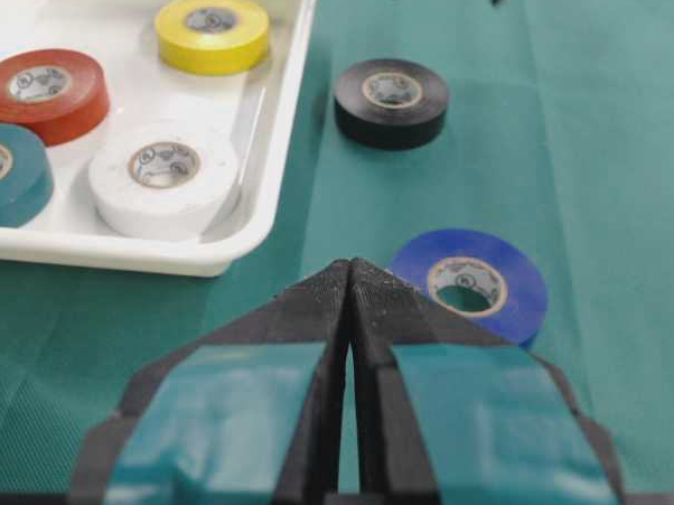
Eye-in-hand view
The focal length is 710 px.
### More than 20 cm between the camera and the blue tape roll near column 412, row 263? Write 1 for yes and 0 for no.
1

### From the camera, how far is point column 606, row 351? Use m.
0.288 m

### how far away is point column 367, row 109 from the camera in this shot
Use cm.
37.4 cm

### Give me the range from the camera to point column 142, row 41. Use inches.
16.9 in

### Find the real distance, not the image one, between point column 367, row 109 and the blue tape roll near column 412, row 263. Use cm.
10.9 cm

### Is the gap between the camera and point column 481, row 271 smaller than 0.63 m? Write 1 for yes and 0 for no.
1

